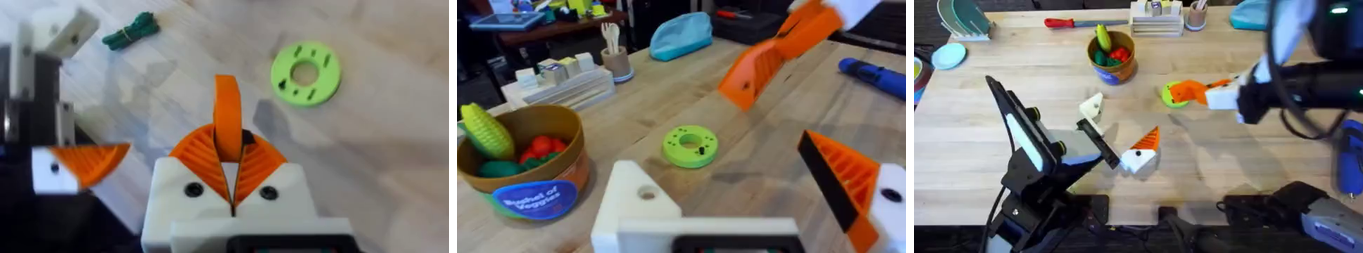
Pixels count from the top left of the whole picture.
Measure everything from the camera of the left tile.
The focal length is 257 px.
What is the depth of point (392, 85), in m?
0.322
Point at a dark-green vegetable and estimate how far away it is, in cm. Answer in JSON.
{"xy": [130, 32], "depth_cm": 42.2}
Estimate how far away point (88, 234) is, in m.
0.452
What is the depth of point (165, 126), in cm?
41.3
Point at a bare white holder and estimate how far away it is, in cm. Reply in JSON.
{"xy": [63, 32], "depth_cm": 25.8}
